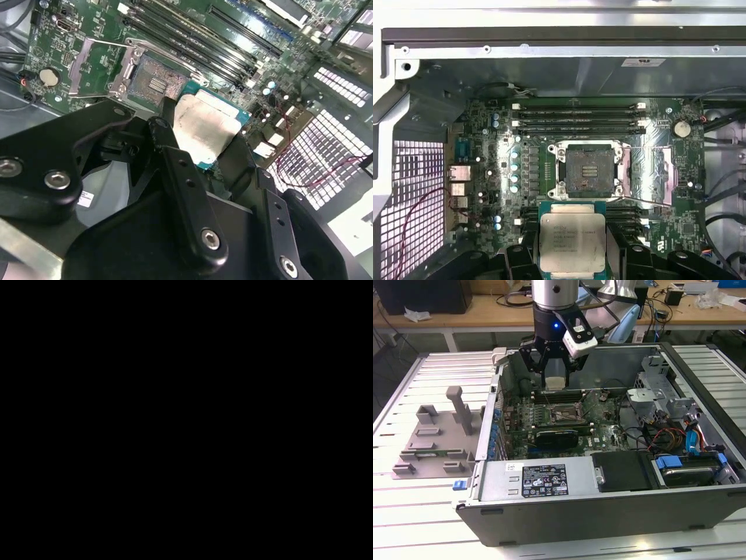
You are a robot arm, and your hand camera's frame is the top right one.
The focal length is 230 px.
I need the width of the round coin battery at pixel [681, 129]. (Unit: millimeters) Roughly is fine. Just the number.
23
